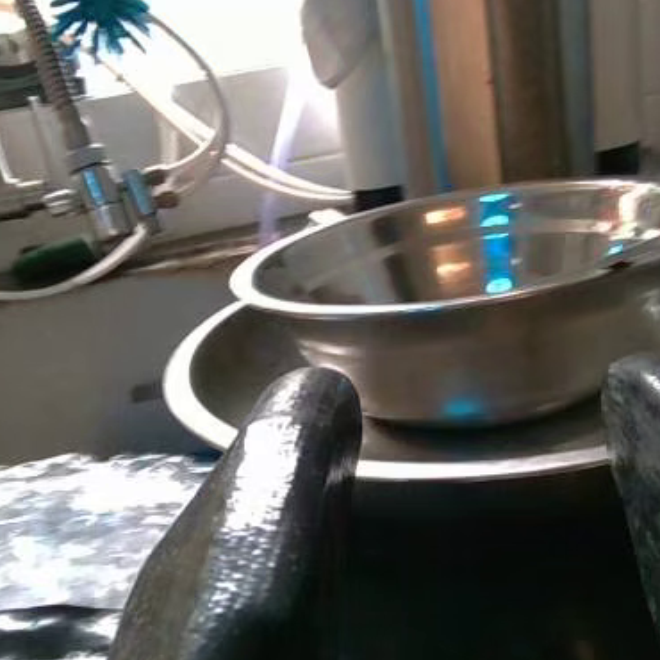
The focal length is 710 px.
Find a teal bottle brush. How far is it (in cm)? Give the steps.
Pixel: (102, 9)
Edges: (52, 4), (145, 4)
Size in pixels = 145 - 52 = 93 px
Actual size: about 5.0 cm
Distance = focal length * actual size / size in pixels = 710 * 5.0 / 93 = 38.2 cm
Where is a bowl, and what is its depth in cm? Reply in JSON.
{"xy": [470, 311], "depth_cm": 15.7}
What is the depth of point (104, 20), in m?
0.389
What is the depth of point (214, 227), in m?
0.593
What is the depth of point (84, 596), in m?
0.141
